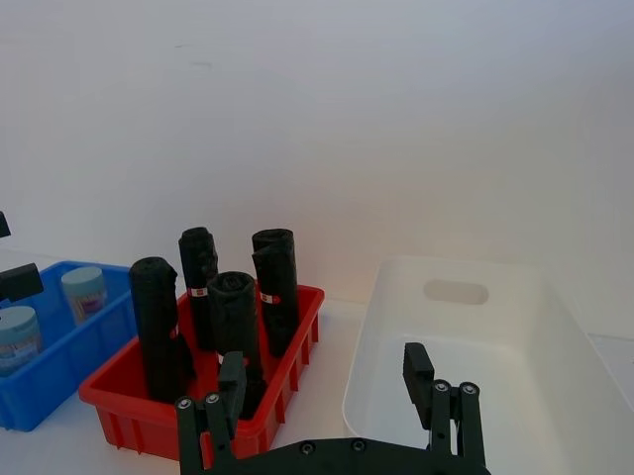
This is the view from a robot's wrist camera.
the point at 372,339 depth - 440 mm.
range to the point at 550,116 - 450 mm.
the point at 427,153 camera distance - 505 mm.
the point at 199,19 vs the point at 95,222 farther - The point at 95,222.
the point at 427,153 distance from the point at 199,19 - 358 mm.
est. distance the point at 95,222 to the point at 372,339 - 565 mm.
